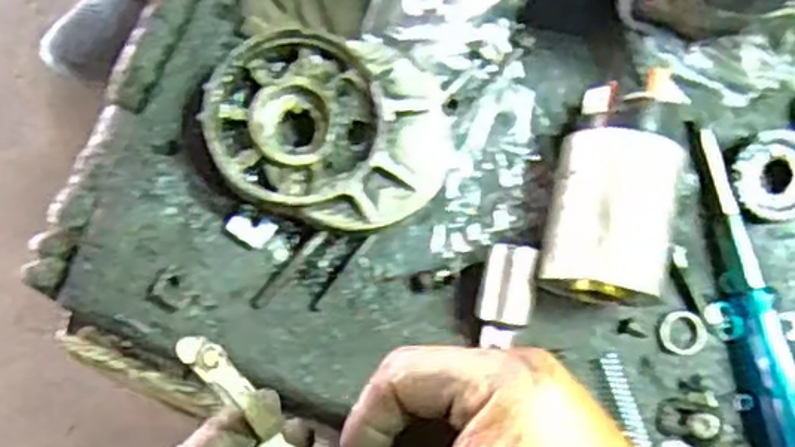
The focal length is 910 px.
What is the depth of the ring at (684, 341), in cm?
44.5
